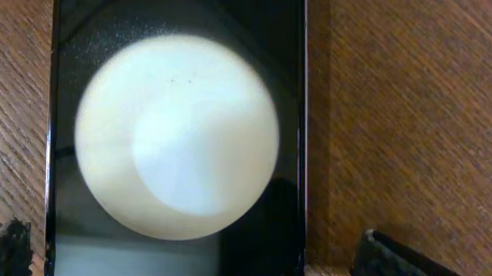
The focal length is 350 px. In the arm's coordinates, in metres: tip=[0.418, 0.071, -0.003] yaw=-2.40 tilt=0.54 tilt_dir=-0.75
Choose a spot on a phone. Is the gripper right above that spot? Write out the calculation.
Phone: at (175, 172)
Spot straight below the gripper: (195, 247)
Error right in the image ~ -0.005 m
Error up in the image ~ 0.021 m
Image right, in the arm's axes = (cos(yaw), sin(yaw)) = (cos(-2.40), sin(-2.40)) = (-0.737, -0.675)
Image up, in the arm's axes = (-sin(yaw), cos(yaw)) = (0.675, -0.737)
Move = error right * image right + error up * image up = -0.005 * (-0.737, -0.675) + 0.021 * (0.675, -0.737) = (0.018, -0.012) m
Target = tip + move = (0.418, 0.071) + (0.018, -0.012) = (0.436, 0.059) m
Distance to move = sqrt(0.018**2 + (-0.012)**2) = 0.022 m
Lined up (within 0.02 m)? 0.022 >= 0.02, so no
